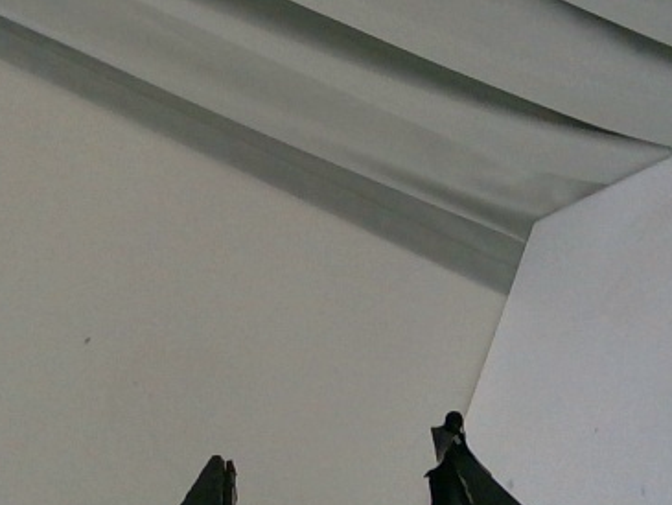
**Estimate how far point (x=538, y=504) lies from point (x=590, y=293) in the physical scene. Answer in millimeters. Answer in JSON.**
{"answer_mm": 193}

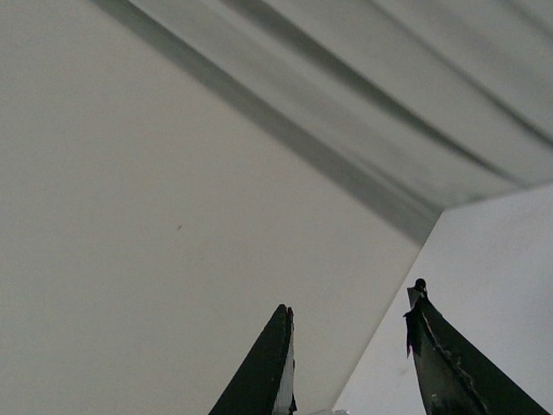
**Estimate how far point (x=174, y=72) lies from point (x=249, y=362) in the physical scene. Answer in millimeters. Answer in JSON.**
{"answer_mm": 808}

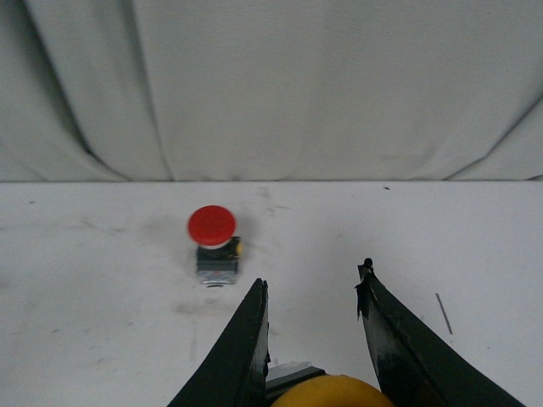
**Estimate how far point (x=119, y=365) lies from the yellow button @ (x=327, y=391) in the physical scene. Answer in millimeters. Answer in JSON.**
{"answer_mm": 251}

